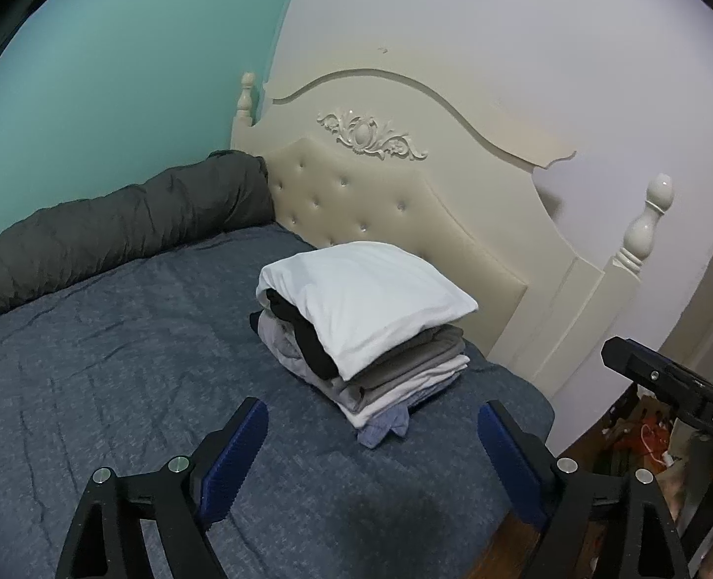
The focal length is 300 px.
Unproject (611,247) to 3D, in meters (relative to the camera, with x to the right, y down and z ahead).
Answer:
(0.522, -0.101, 0.465)

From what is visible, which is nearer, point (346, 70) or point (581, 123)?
point (581, 123)

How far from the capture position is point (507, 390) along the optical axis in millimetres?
587

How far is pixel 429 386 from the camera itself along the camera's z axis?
0.48 metres

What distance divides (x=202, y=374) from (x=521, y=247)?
708 millimetres

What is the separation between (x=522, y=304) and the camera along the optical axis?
0.61m

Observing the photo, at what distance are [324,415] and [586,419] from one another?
69.7 cm

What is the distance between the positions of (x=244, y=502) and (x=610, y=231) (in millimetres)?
826

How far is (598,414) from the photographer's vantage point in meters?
0.57

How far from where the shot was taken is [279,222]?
1.07 metres

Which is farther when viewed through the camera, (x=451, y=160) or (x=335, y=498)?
(x=451, y=160)

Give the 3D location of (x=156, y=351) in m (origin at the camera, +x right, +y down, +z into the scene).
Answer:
(-0.437, 0.123, 0.555)

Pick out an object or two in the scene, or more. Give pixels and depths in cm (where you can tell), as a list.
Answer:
- bed (100,364)
- headboard (421,216): 70.9 cm

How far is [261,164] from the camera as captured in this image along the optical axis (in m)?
0.99

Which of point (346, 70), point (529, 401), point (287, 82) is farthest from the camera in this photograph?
point (287, 82)

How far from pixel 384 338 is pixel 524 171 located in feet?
1.52

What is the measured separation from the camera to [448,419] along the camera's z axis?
1.710 ft

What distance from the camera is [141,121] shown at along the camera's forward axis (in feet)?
2.65
